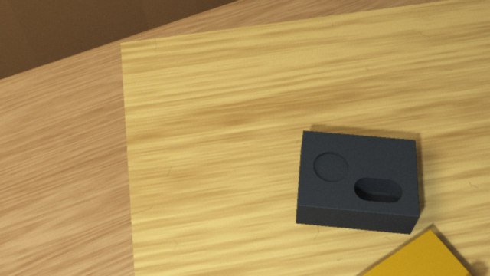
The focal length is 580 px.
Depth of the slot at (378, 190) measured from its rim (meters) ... 0.020 m
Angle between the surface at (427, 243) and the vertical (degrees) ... 90°
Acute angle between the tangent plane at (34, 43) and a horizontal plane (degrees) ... 90°
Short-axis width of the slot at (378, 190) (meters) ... 0.019 m
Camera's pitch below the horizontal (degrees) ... 57°
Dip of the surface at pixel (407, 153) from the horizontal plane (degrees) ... 0°
